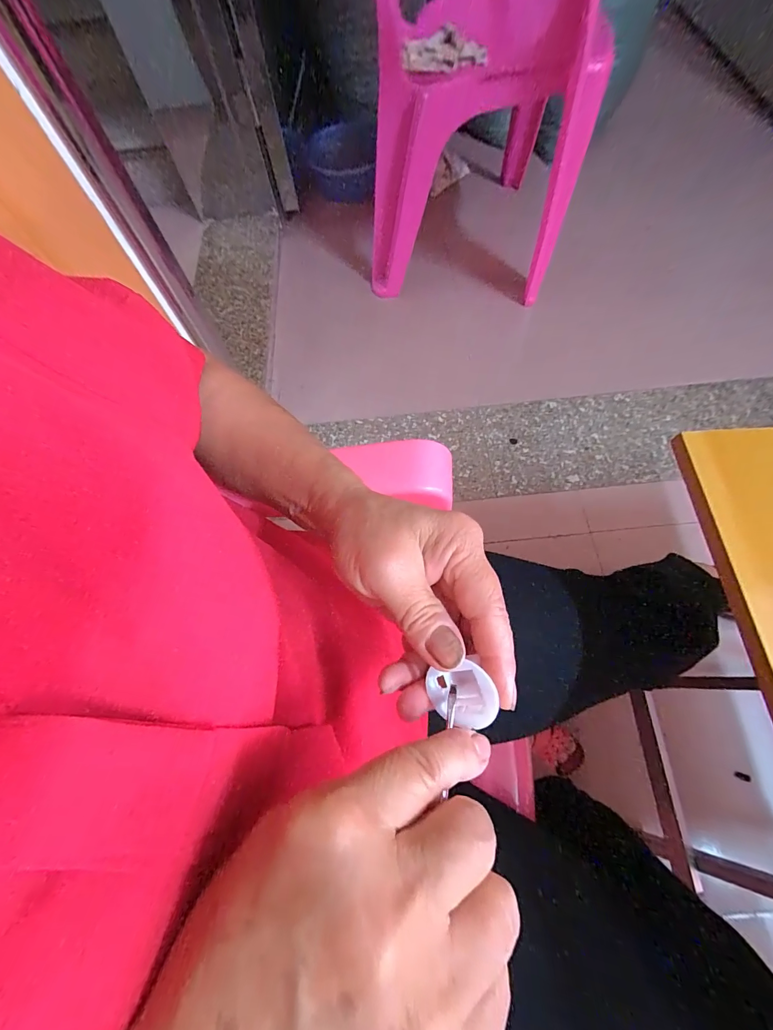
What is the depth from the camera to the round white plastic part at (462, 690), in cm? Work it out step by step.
Edge pixels: (427, 694), (498, 694)
Real size parallel to the image plane ~ 3.3 cm
Size in pixels = 498 - 427 = 71 px
Focal length ~ 380 px
Depth = focal length * real size / size in pixels = 380 * 3.3 / 71 = 17.7 cm
